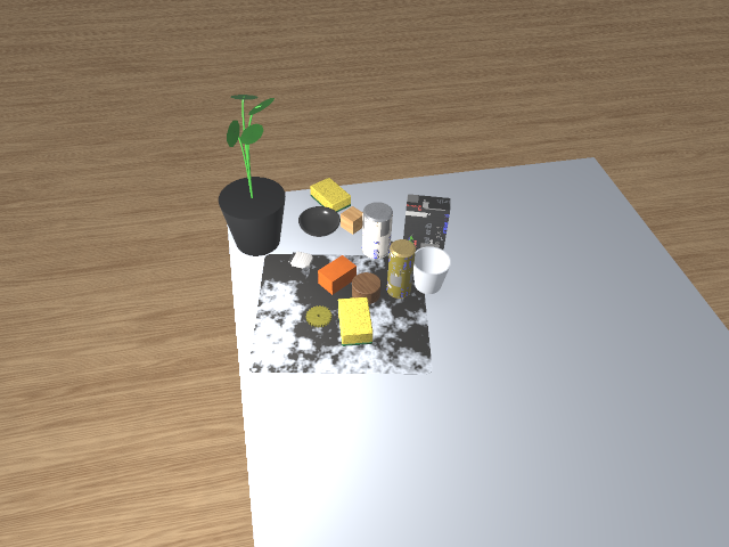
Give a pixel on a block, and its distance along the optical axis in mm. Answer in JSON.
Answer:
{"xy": [352, 220], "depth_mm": 1443}

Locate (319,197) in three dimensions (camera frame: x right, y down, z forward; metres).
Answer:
(-0.112, -0.189, 1.526)

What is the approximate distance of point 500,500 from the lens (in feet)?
3.374

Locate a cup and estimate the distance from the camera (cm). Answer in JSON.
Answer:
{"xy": [431, 263], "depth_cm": 136.0}

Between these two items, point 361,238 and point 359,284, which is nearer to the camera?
point 359,284

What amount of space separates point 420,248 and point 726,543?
2.474 feet

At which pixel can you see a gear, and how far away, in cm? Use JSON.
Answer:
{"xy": [318, 316], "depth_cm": 129.1}

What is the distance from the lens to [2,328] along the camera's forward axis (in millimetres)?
2285

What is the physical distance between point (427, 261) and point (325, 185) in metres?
0.361

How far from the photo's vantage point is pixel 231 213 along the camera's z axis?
131.1cm

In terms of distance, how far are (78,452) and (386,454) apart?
4.320 ft

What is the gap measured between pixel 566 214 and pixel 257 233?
2.524 feet

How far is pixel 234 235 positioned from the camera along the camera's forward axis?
1.375 meters

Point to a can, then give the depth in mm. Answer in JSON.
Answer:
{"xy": [400, 268], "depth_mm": 1259}

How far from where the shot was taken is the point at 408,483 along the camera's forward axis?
41.14 inches

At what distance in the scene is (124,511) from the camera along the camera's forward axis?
1.830 metres

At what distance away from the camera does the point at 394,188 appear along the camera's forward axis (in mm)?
1593

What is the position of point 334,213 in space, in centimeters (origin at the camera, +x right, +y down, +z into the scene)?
(-7.3, -14.5, 148.8)

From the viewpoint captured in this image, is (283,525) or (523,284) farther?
(523,284)

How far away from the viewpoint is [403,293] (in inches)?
51.86

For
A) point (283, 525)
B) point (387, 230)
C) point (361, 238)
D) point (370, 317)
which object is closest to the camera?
point (283, 525)
